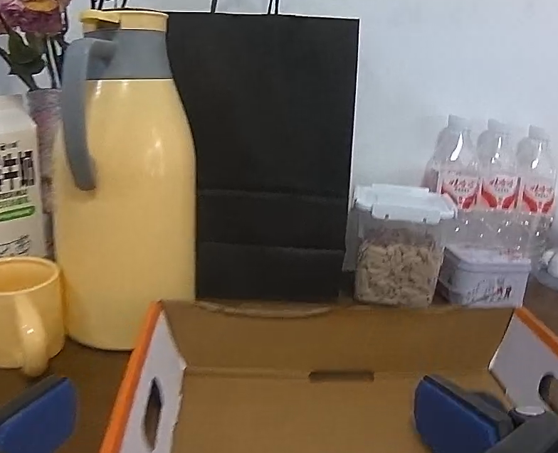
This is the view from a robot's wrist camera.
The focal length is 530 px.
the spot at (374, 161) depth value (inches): 27.8
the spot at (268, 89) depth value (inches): 22.5
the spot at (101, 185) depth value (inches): 17.0
